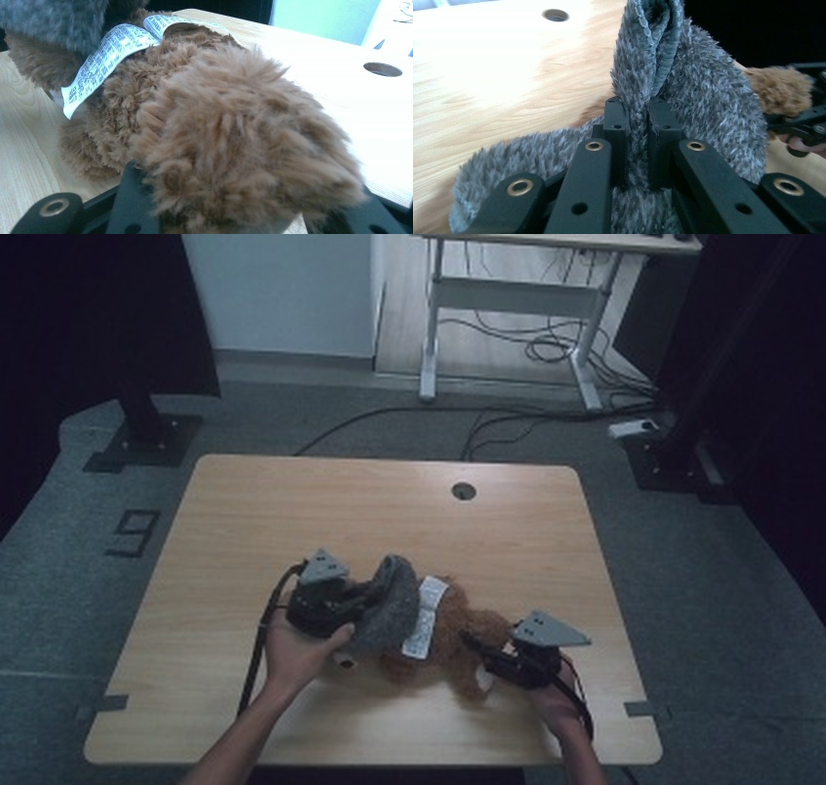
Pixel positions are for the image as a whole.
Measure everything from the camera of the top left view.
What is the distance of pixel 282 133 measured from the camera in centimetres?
6.4

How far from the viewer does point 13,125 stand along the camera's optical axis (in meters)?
0.245

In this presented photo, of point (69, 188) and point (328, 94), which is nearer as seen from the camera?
point (69, 188)

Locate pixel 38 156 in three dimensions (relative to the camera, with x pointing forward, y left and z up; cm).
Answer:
(20.6, 16.4, -3.9)

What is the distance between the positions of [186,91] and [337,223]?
0.201 ft

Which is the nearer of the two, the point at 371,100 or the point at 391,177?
the point at 391,177

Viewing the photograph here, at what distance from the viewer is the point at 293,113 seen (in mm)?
68

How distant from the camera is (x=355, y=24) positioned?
1.372 meters

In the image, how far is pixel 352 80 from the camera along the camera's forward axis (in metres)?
0.306

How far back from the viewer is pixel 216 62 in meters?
0.086

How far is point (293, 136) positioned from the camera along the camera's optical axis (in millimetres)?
64

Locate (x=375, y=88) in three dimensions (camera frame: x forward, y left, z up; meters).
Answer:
(0.287, -0.232, 0.039)

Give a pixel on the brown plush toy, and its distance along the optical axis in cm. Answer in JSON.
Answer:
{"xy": [234, 146], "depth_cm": 6.4}

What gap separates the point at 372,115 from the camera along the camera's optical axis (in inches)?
9.51

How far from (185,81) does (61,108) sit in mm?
257

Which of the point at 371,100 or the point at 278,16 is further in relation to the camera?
the point at 278,16

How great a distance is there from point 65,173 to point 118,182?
5.3cm
